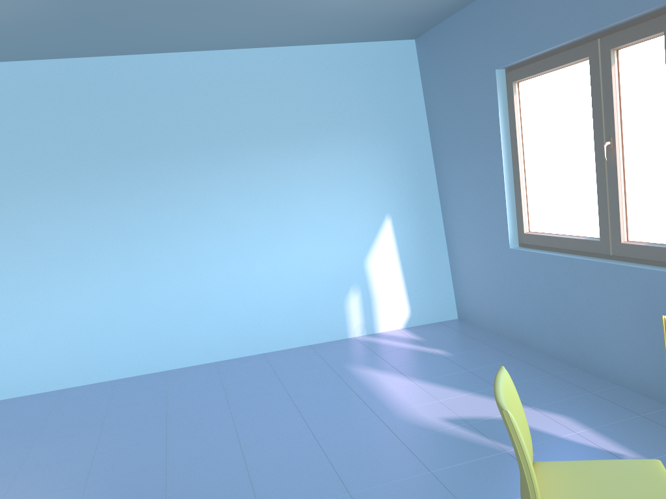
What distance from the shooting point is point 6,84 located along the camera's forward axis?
14.1 ft

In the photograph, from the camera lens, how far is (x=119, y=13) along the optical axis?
11.5 feet

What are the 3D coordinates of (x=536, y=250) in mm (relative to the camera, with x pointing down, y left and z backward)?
(7, -1395, -3945)

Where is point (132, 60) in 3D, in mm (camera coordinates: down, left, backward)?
(-1486, 1573, -4521)

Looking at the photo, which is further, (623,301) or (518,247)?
(518,247)

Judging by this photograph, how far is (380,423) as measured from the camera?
3.18m

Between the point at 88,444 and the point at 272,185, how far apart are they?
7.78 ft

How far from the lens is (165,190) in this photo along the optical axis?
4539 millimetres

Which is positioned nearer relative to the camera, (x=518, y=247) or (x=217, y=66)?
(x=518, y=247)

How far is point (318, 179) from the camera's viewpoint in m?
4.86

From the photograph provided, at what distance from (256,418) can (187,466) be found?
1.91 ft

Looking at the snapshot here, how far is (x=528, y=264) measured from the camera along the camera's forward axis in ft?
13.1

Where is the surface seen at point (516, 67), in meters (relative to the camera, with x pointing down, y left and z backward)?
(-1.24, -1.24, -3.91)

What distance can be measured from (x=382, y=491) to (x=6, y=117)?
377cm

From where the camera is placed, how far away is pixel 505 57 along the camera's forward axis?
389 centimetres

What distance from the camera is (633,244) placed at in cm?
312

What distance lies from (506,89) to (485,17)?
52 cm

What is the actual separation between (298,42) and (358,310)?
2.29 meters

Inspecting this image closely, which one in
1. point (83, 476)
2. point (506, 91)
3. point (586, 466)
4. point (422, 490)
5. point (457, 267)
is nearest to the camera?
point (586, 466)

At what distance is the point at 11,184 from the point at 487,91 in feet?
11.7

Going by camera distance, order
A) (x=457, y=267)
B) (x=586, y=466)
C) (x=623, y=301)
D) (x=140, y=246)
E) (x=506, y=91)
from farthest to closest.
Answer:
(x=457, y=267) → (x=140, y=246) → (x=506, y=91) → (x=623, y=301) → (x=586, y=466)

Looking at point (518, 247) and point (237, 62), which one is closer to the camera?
point (518, 247)

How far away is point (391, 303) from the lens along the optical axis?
4.98 meters
